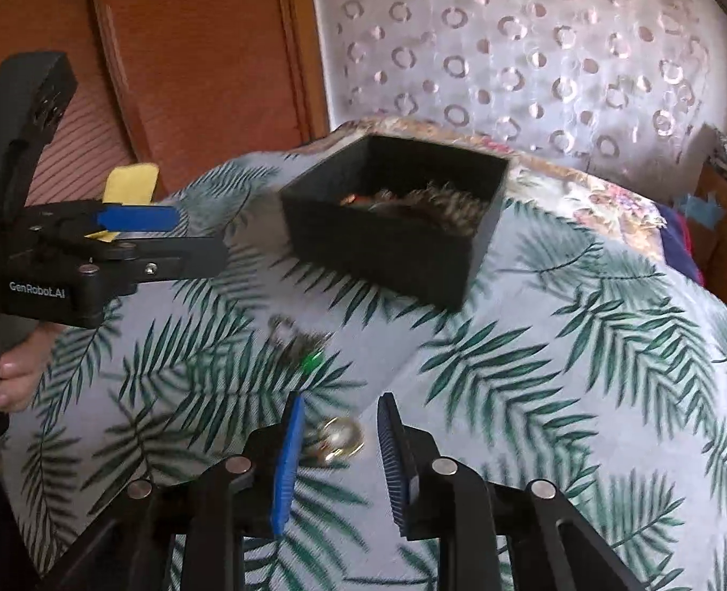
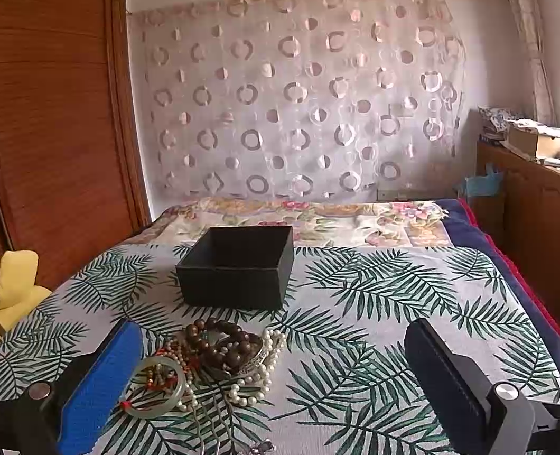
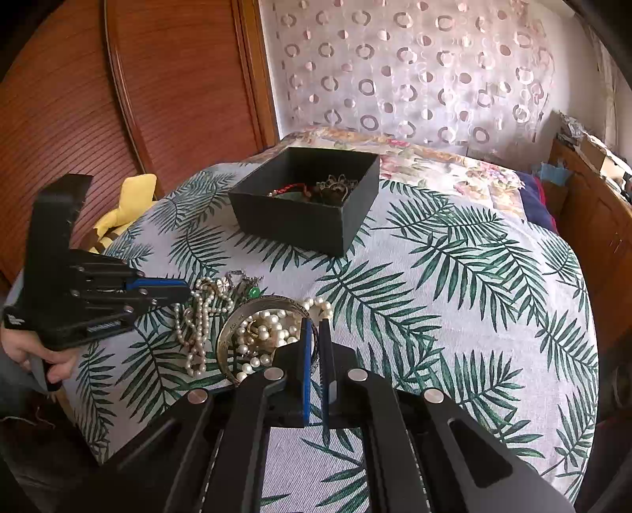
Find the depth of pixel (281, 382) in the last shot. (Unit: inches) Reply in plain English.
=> The camera's distance to pixel (281, 382) in the last shot comes out to 3.0 inches.
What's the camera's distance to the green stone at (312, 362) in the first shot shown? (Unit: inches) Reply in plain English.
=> The green stone at (312, 362) in the first shot shown has a depth from the camera of 6.8 inches.
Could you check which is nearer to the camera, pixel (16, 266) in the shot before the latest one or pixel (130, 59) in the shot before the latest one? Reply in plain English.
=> Between pixel (16, 266) in the shot before the latest one and pixel (130, 59) in the shot before the latest one, the one closer to the camera is pixel (16, 266) in the shot before the latest one.
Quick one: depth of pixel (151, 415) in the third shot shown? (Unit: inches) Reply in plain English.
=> Relative to the camera, pixel (151, 415) in the third shot shown sits at a depth of 5.3 inches.
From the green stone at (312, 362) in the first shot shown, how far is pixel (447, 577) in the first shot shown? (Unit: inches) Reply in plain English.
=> The actual distance between the green stone at (312, 362) in the first shot shown and pixel (447, 577) in the first shot shown is close to 5.5 inches.
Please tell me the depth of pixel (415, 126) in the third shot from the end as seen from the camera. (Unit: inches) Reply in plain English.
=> The camera is separated from pixel (415, 126) in the third shot from the end by 48.9 inches.
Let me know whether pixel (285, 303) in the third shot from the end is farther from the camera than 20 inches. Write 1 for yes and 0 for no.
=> 0
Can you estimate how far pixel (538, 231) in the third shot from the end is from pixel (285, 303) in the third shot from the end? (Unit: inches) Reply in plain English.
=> Going straight from pixel (285, 303) in the third shot from the end to pixel (538, 231) in the third shot from the end covers 8.4 inches.
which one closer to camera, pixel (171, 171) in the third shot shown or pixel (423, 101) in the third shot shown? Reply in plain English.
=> In the comparison between pixel (171, 171) in the third shot shown and pixel (423, 101) in the third shot shown, the closer to the camera is pixel (171, 171) in the third shot shown.
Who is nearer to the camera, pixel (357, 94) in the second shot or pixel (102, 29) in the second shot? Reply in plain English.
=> Between pixel (357, 94) in the second shot and pixel (102, 29) in the second shot, the one closer to the camera is pixel (102, 29) in the second shot.
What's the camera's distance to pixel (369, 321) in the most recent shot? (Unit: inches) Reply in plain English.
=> Relative to the camera, pixel (369, 321) in the most recent shot sits at a depth of 7.1 inches.
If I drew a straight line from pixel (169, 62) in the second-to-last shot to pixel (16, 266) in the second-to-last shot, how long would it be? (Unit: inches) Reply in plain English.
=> The distance from pixel (169, 62) in the second-to-last shot to pixel (16, 266) in the second-to-last shot is 78.3 inches.
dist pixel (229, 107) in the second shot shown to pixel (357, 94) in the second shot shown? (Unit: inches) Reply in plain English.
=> The distance separating pixel (229, 107) in the second shot shown and pixel (357, 94) in the second shot shown is roughly 34.3 inches.
